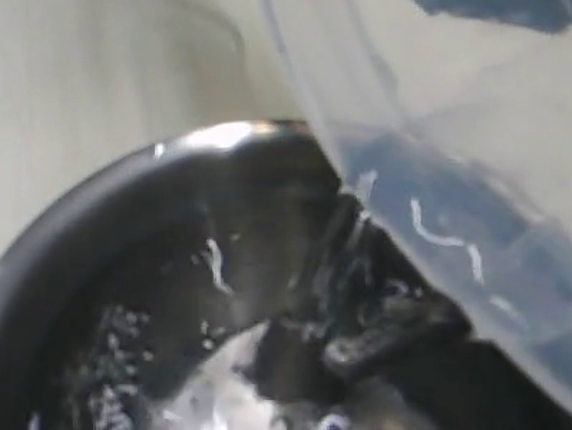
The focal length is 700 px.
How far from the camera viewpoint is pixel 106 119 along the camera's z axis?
210mm

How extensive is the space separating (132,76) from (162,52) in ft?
0.051

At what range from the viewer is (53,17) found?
0.240 meters

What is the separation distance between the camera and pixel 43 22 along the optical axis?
9.35 inches

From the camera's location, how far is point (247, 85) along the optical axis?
8.82 inches

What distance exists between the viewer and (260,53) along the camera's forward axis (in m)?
0.234

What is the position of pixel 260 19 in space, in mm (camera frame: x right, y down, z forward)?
(-9, -69, 246)

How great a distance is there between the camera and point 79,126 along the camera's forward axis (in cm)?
20.7

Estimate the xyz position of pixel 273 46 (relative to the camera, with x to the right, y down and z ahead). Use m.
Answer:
(-0.004, -0.057, 0.237)

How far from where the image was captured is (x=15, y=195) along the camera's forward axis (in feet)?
0.620

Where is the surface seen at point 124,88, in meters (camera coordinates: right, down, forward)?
(-0.051, -0.040, 0.219)

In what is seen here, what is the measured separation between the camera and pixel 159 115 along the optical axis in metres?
0.212

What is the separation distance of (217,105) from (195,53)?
0.027 m

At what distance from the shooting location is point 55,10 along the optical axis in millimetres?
242
